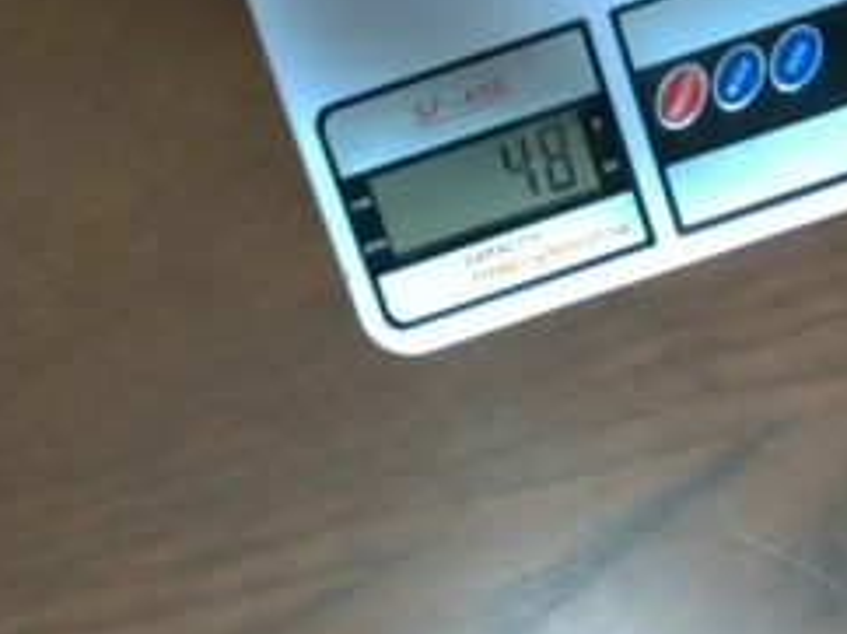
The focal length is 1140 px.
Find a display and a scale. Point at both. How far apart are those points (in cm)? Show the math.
Display: at (526, 169), depth ≈ 27.0 cm
Scale: at (586, 110), depth ≈ 26.8 cm
Offset in the image plane ≈ 2.0 cm
Depth offset = 27.0 - 26.8 = 0.2 cm
Distance = sqrt(offset in the image plane^2 + depth offset^2) = sqrt(2.0^2 + 0.2^2) = 2.0 cm
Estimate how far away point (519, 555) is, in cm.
29.1
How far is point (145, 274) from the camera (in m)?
0.288
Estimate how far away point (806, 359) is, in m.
0.290
